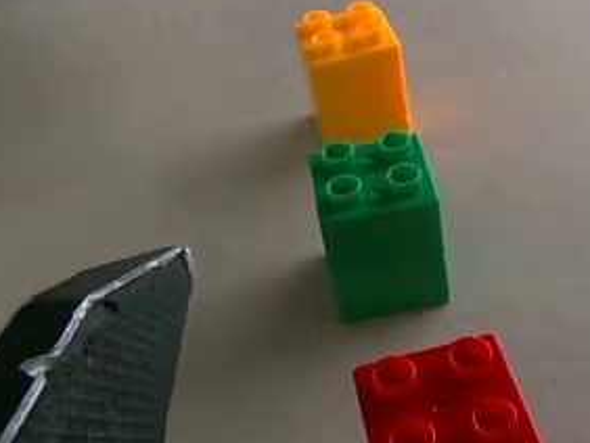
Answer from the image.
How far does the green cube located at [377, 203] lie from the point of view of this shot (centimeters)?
20.9cm

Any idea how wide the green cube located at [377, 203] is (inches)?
1.2in

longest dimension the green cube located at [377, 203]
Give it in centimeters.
4.6cm

